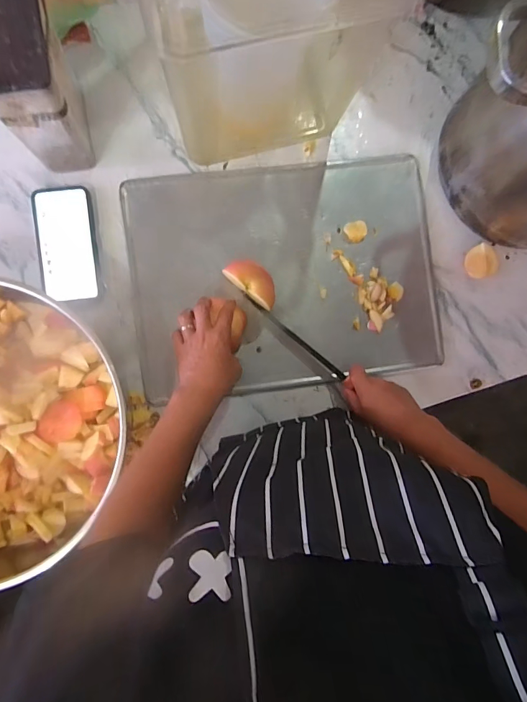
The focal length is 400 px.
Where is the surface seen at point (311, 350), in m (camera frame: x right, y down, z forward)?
(0.071, 0.000, 0.598)

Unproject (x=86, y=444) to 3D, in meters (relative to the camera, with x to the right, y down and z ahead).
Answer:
(-0.234, 0.124, 0.529)

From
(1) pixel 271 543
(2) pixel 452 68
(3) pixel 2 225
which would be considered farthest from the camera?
(2) pixel 452 68

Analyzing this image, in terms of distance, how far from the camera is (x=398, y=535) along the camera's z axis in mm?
256

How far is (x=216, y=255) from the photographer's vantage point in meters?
0.583

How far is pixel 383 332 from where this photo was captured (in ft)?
2.005

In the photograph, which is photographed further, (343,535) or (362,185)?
(362,185)

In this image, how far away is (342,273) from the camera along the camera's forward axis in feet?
2.004

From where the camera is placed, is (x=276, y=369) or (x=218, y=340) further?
(x=276, y=369)

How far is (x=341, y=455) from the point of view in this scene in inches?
12.45

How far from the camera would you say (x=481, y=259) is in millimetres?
610

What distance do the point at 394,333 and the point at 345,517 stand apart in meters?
0.401

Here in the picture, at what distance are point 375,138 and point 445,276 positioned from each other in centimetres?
24.2

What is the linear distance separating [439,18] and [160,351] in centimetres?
68.6

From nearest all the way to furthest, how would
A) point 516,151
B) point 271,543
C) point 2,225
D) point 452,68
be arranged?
point 271,543 < point 516,151 < point 2,225 < point 452,68

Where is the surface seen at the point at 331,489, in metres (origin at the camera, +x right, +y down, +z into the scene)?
(0.049, 0.099, 0.286)

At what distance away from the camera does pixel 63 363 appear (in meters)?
0.529

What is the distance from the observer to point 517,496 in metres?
0.445

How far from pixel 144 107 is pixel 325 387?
19.68 inches

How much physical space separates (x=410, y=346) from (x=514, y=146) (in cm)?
28.4

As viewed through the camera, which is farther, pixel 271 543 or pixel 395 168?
pixel 395 168

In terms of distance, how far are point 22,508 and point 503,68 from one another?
2.423 ft

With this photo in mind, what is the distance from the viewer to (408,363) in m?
0.616
